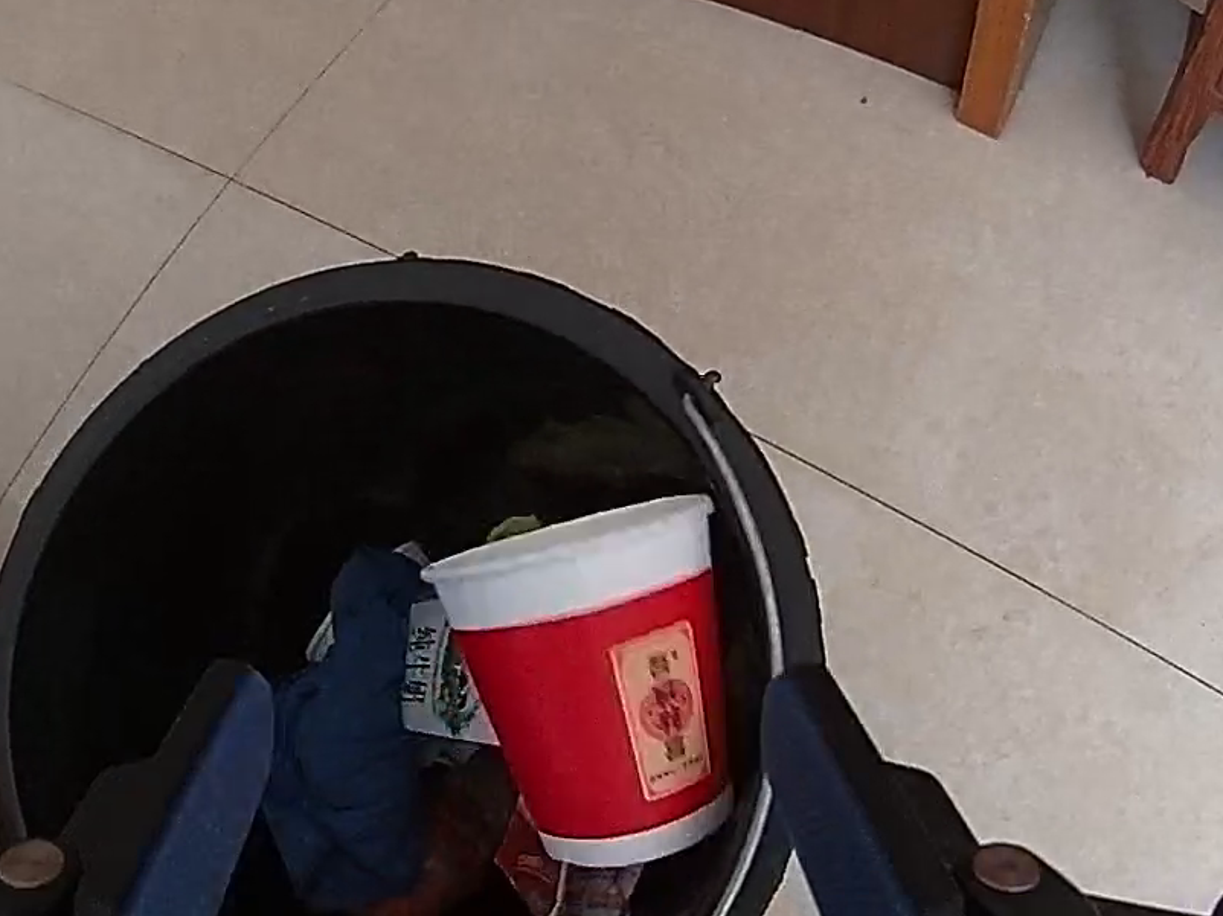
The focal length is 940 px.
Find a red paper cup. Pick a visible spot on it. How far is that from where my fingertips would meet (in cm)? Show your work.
Where the fingertips would meet: pixel (521, 690), depth ≈ 12.9 cm
Red paper cup: pixel (583, 624), depth ≈ 21.1 cm
Forward = object depth - fingertip depth = 21.1 - 12.9 = 8.2 cm
Right of the fingertips ≈ 1.5 cm
Down from the fingertips ≈ 0.7 cm
Straight-line distance = sqrt(forward^2 + right^2 + down^2) = sqrt(8.2^2 + 1.5^2 + 0.7^2) = 8.4 cm
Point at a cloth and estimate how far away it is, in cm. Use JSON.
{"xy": [346, 817], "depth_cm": 33.0}
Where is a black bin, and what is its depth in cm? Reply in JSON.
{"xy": [337, 410], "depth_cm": 31.7}
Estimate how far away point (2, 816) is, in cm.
23.3
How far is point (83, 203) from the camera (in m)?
0.667
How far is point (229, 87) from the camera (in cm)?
67.2
